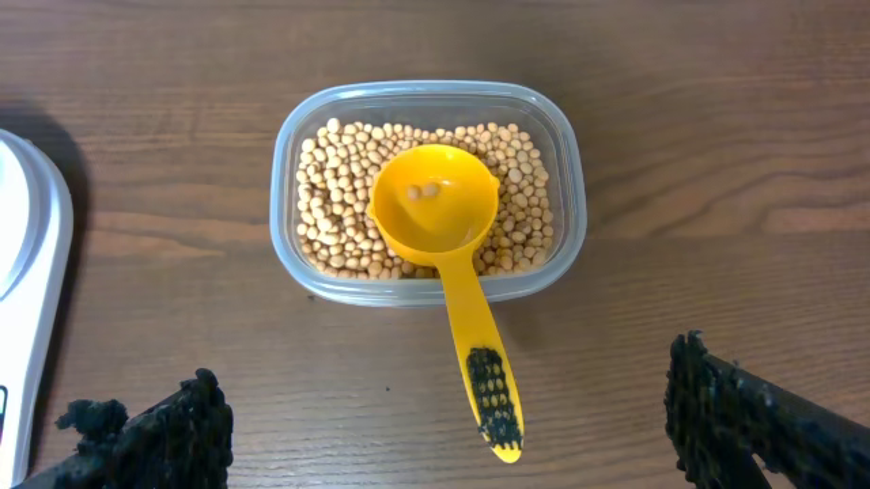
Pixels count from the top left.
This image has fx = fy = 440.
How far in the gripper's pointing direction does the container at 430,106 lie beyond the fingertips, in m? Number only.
0.189
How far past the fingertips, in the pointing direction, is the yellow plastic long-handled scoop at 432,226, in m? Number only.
0.159
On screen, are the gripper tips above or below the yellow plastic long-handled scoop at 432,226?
below
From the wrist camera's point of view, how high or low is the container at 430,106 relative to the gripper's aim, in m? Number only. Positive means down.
-0.037
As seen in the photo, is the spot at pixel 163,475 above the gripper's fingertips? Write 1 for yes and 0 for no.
0
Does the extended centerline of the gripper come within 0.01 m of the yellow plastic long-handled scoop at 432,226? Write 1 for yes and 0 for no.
0
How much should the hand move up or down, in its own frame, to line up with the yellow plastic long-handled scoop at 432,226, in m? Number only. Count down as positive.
0.024
